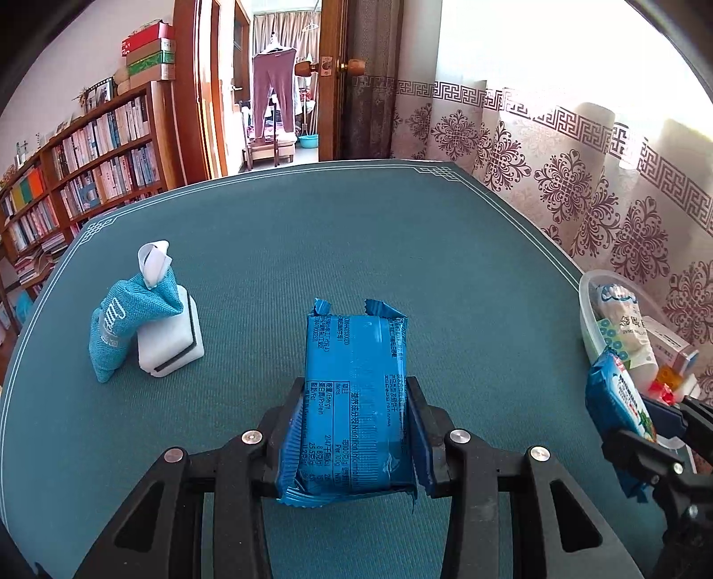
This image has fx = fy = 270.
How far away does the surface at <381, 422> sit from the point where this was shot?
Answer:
Looks like 3.9 in.
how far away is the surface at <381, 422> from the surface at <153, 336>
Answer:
My estimate is 6.2 in.
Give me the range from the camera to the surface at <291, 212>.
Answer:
The camera is 12.2 in from the surface at <291, 212>.
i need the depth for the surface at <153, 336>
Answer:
It's roughly 5.8 in from the lens.
